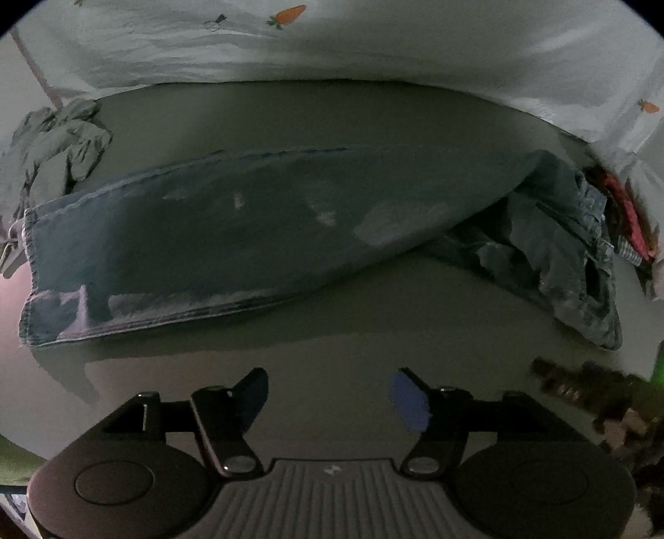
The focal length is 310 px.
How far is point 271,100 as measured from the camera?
0.445 m

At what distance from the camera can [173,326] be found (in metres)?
0.283

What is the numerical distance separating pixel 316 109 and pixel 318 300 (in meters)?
0.332

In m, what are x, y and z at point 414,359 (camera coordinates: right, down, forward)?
(0.079, 0.063, 0.285)

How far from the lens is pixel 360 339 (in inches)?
11.43

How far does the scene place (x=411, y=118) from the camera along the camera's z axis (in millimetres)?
443

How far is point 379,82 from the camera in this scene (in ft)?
1.588

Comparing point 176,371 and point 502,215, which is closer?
point 176,371

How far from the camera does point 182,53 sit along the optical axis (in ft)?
1.348

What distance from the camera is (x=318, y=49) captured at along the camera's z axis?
1.343 feet

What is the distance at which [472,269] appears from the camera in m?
0.330

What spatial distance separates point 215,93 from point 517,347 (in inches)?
24.48

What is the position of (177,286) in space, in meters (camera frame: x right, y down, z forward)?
(-0.159, -0.007, 0.293)

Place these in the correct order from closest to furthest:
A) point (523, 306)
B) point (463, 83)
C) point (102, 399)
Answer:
point (102, 399)
point (523, 306)
point (463, 83)

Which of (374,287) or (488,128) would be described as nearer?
(374,287)

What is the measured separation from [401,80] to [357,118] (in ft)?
0.467

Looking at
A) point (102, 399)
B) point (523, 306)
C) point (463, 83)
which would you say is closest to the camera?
point (102, 399)

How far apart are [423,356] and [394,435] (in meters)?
0.081

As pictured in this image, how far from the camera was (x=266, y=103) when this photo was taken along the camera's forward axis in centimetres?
44.2

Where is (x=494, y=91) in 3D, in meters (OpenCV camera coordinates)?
(0.304, -0.377, 0.425)

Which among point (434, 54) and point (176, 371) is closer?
point (176, 371)

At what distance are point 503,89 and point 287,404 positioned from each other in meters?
0.615

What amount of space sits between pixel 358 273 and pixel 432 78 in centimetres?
41.3
